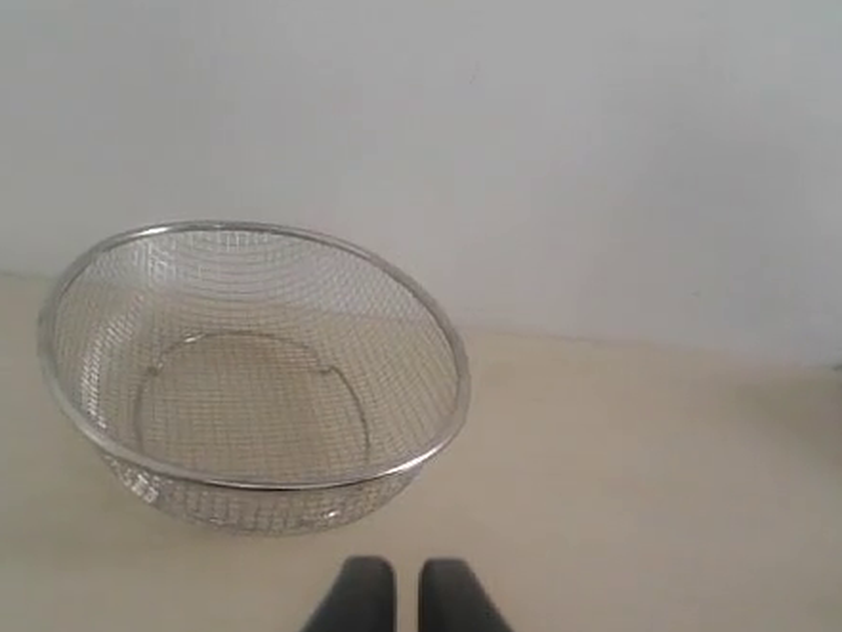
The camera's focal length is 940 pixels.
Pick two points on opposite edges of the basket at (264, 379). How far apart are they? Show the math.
True size ~ 19.2 cm
Opposite edges: (46, 378), (468, 378)
Size in the image = 468 - 46 = 422 px
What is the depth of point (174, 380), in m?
0.562
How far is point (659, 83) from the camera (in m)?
0.606
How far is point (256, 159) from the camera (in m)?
0.635
